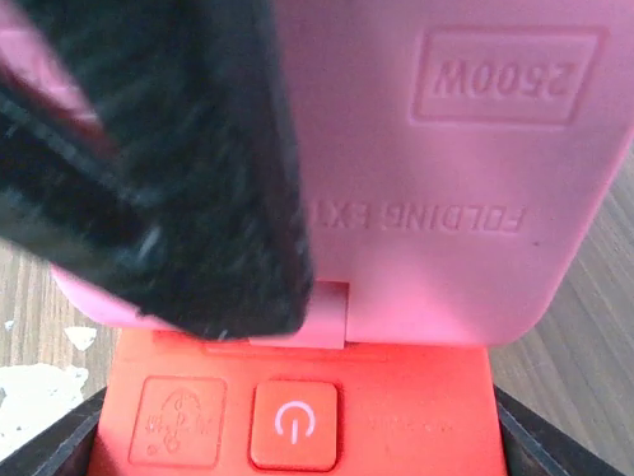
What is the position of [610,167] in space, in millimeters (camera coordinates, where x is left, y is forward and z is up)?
(-29, 50, 7)

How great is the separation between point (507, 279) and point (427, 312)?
1.1cm

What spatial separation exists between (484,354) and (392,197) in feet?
0.122

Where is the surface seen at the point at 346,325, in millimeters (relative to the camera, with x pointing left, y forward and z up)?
(-4, 68, -12)

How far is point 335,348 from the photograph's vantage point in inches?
2.75

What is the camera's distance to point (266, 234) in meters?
0.038

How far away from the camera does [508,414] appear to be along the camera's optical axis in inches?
3.00

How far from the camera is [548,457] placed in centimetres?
6.4

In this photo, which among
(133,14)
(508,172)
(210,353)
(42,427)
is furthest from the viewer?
(42,427)

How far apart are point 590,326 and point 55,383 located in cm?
18.4

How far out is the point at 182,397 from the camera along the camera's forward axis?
0.073 metres

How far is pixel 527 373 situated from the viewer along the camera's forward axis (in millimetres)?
166

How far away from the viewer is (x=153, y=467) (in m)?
0.068

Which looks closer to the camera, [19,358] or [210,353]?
[210,353]

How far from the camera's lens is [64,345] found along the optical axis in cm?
17.0

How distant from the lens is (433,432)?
0.232 feet

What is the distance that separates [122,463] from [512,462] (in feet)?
0.181

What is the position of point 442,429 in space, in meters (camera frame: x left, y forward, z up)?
(-0.018, 0.071, -0.027)

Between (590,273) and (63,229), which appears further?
(590,273)

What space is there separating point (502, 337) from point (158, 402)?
1.97 inches

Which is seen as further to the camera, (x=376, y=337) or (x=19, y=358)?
(x=19, y=358)

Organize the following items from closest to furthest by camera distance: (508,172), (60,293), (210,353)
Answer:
(508,172) < (210,353) < (60,293)
